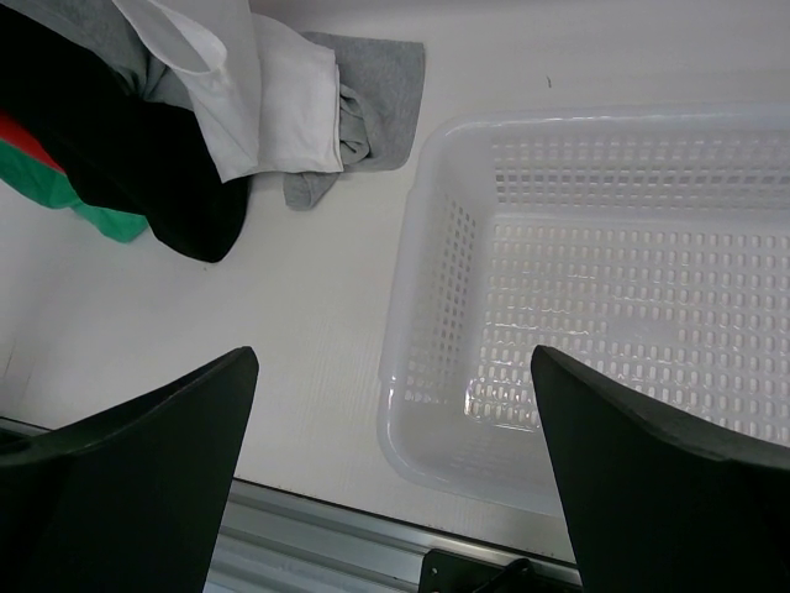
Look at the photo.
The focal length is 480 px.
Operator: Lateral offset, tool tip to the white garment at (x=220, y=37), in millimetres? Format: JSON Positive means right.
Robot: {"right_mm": -133}
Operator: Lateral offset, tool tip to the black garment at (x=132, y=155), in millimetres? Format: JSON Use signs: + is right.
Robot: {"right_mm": -241}
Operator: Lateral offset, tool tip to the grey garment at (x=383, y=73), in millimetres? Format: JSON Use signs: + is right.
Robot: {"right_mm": -13}
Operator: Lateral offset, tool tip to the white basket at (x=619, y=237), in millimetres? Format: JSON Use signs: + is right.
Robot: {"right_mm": 186}
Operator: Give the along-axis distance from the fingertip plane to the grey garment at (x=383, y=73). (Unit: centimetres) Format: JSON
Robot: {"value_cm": 43.0}
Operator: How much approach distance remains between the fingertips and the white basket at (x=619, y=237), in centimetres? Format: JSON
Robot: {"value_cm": 21.4}
